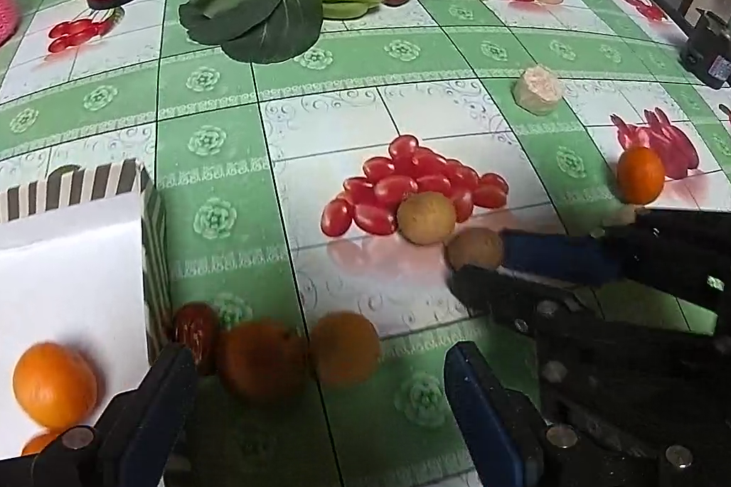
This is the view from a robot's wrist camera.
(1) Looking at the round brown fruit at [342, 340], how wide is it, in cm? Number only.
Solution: 2.4
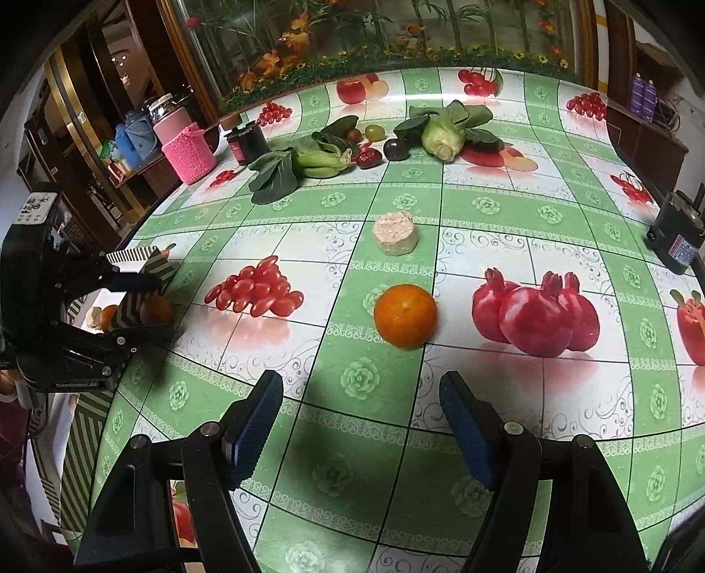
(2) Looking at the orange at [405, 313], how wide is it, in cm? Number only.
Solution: 3.2
